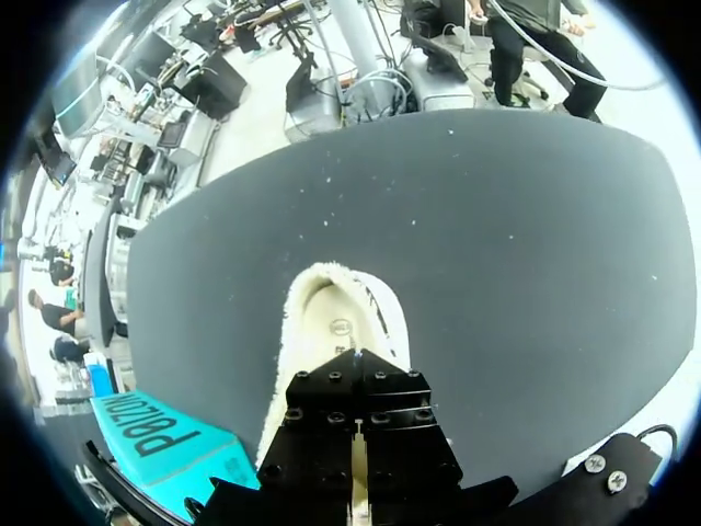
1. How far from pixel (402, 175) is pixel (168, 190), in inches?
They're about 86.6 inches apart.
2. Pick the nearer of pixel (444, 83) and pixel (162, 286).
That's pixel (162, 286).
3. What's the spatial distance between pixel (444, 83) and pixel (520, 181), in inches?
roughly 32.5 inches
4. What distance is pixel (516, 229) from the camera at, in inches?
Looks like 6.0 inches.
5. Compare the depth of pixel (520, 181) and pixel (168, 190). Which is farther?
Pixel (168, 190) is the farther one.
